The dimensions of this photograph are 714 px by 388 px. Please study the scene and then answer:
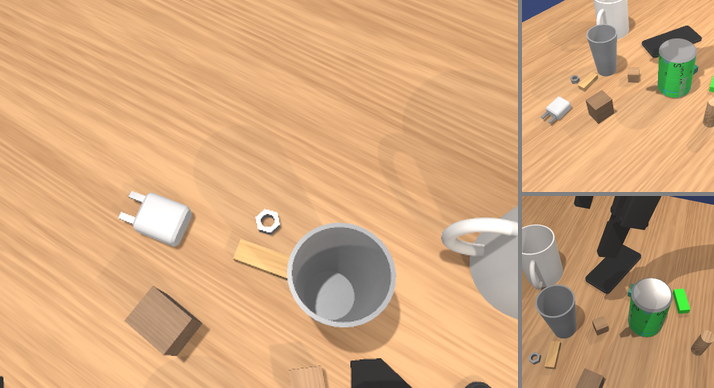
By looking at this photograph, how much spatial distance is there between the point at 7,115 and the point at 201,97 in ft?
0.679

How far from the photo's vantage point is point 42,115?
49.6 centimetres

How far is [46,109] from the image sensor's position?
498mm

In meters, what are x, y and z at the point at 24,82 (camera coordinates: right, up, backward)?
(-0.250, 0.119, -0.511)

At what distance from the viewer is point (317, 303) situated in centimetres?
41.1

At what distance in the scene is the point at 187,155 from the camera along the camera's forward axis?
1.540 feet

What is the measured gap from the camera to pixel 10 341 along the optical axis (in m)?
0.420

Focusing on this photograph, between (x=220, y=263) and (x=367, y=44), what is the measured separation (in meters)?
0.257

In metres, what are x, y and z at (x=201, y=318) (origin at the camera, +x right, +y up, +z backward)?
(-0.050, -0.109, -0.417)

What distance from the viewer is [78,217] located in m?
0.455

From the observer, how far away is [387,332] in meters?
0.404

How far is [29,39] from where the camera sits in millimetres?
529

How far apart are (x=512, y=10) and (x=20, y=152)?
1.637 feet

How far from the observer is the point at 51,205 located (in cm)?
46.2

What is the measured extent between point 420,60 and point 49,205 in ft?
1.250

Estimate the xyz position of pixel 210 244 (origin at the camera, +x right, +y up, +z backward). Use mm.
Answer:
(-44, -46, -438)
